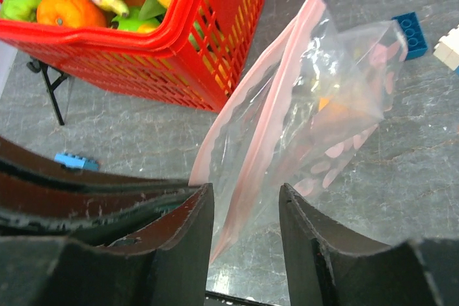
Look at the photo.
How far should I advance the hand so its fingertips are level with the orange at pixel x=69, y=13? 24.0 centimeters
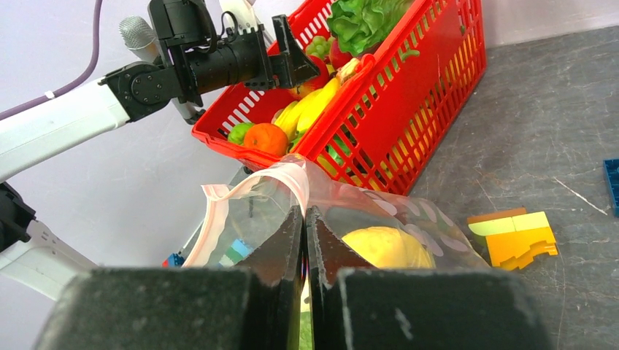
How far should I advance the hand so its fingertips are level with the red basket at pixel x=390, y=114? 23.7 centimeters
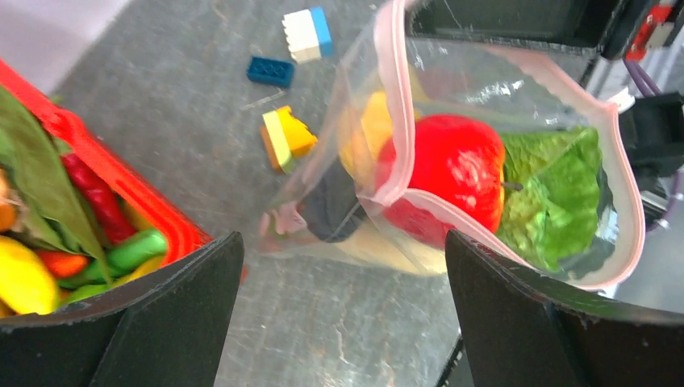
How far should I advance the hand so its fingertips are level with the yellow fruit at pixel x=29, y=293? 3.6 centimeters
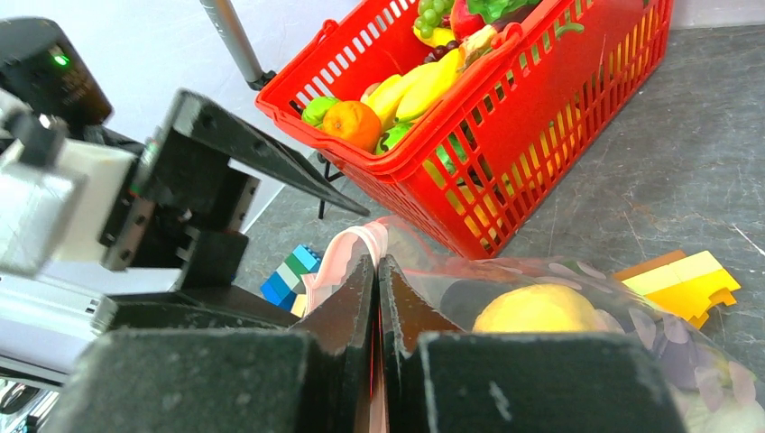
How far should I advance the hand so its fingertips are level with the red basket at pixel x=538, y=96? 23.9 centimeters
